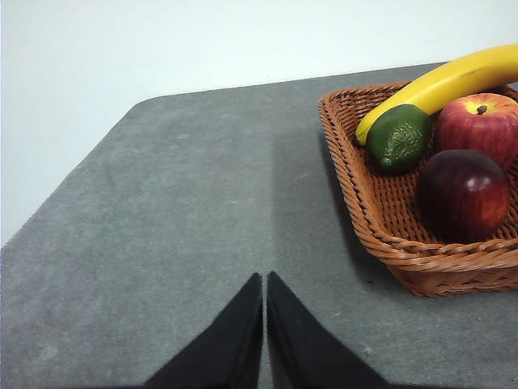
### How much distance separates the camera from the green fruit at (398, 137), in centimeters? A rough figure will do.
33

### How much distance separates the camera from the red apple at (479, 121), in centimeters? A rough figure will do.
30

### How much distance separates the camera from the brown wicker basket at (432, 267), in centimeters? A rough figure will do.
20

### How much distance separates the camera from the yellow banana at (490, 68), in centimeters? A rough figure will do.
36

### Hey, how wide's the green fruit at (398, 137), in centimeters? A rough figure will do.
5

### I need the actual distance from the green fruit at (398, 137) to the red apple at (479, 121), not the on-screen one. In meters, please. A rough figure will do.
0.06

